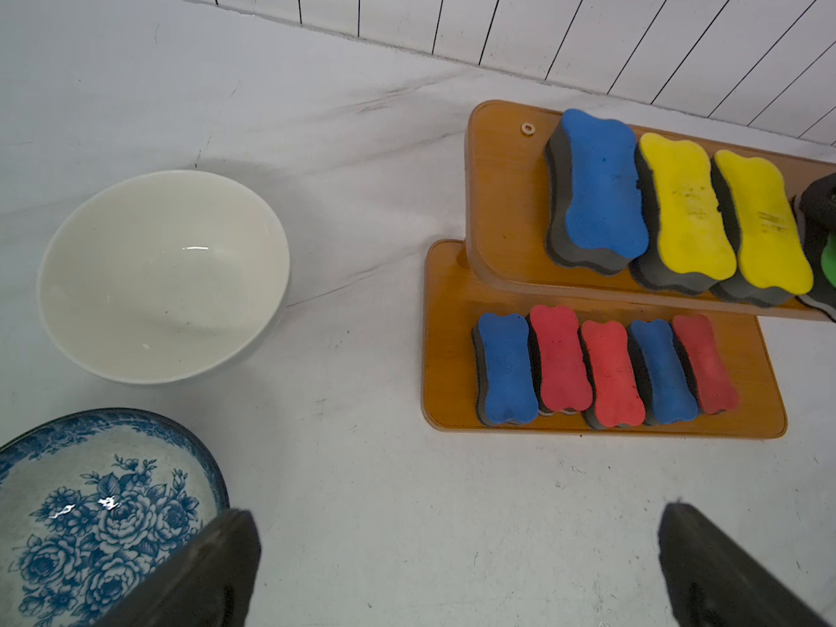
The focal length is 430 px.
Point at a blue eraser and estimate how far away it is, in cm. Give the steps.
Position in the image: (599, 190)
Edges: (596, 118), (597, 271)
Size in pixels = √((597 − 596)² + (271 − 118)²) = 153 px
Physical size ≈ 6.8 cm
Distance = focal length × physical size ÷ size in pixels = 430 × 6.8 ÷ 153 = 19.1 cm
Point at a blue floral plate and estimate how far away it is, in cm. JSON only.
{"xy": [59, 531], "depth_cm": 21.1}
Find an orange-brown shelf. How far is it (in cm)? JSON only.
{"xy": [501, 209], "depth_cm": 19.0}
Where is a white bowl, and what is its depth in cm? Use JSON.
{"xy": [165, 275], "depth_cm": 27.9}
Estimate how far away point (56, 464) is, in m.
0.206
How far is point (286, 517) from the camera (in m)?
0.247
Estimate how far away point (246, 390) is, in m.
0.268
